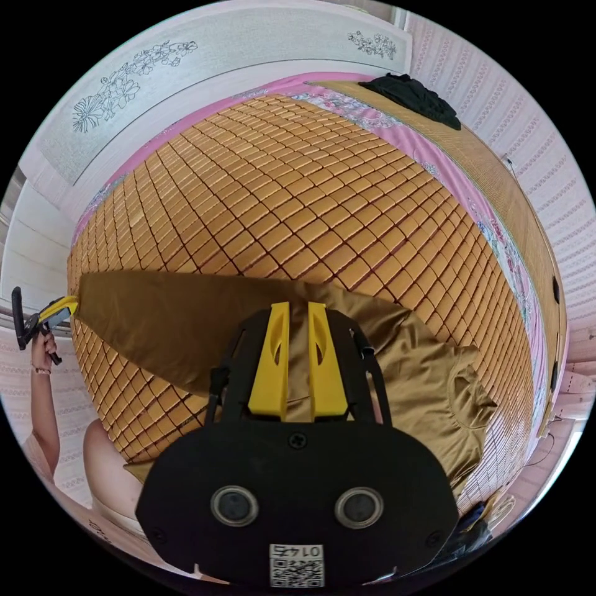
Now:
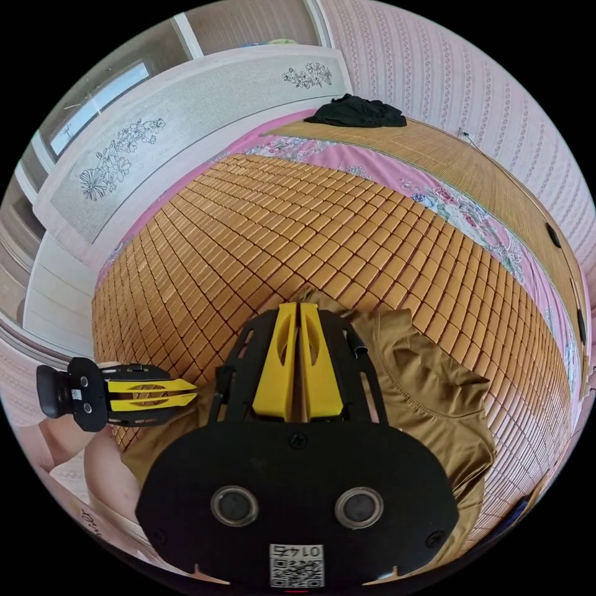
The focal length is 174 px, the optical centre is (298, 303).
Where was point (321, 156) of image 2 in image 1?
[391, 133]
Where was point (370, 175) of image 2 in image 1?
[442, 178]
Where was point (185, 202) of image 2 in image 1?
[206, 137]
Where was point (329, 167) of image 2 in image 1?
[403, 151]
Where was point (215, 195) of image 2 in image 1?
[253, 137]
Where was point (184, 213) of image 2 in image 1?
[204, 151]
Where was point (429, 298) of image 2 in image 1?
[482, 345]
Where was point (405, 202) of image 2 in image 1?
[474, 229]
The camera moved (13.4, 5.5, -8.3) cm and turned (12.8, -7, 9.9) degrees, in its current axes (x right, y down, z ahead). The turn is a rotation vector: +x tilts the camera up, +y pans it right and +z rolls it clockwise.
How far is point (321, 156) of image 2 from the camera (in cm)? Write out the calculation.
Same point in image 1: (391, 133)
Lens distortion: too large to triangulate
Depth by eye ≈ 43.0 cm
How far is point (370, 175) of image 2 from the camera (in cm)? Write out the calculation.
Same point in image 1: (442, 178)
Lens distortion: too large to triangulate
Depth by eye ≈ 36.3 cm
